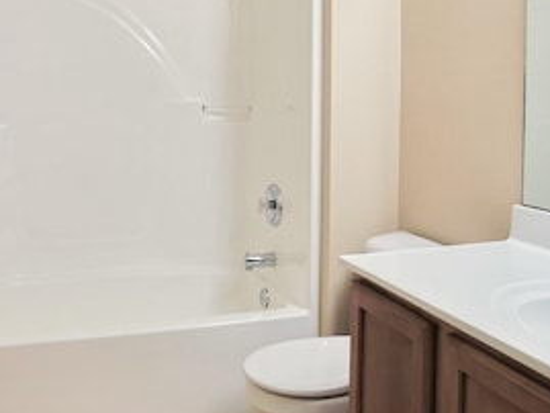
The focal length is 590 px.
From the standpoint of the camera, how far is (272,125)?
269cm

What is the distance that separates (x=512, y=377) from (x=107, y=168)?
87.7 inches

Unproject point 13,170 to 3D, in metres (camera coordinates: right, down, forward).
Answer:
(-1.24, -0.18, 2.72)

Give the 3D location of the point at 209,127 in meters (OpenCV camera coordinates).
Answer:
(-0.34, -0.42, 3.00)

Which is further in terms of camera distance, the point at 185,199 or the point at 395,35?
the point at 185,199

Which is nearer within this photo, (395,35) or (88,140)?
(395,35)

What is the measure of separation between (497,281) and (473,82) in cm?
78

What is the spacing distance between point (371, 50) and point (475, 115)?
51 centimetres

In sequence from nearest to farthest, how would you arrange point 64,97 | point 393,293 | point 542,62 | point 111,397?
point 393,293 < point 542,62 < point 111,397 < point 64,97

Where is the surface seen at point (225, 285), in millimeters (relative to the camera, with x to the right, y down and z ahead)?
(-250, 373, 2998)

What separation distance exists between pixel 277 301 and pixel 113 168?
104 cm

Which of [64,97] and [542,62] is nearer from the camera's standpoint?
[542,62]

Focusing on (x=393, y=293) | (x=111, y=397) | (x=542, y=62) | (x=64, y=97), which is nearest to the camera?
(x=393, y=293)

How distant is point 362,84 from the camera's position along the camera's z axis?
2259 millimetres

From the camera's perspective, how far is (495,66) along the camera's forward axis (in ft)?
6.08

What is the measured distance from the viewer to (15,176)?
8.96 feet

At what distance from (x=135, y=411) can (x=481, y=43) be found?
5.73 ft

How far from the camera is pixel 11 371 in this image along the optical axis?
6.69 ft

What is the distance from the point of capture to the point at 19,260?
2789mm

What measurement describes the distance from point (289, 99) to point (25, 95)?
1.26m

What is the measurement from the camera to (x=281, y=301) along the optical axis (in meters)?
2.60

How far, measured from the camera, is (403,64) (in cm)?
227

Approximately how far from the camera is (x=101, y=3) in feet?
8.94
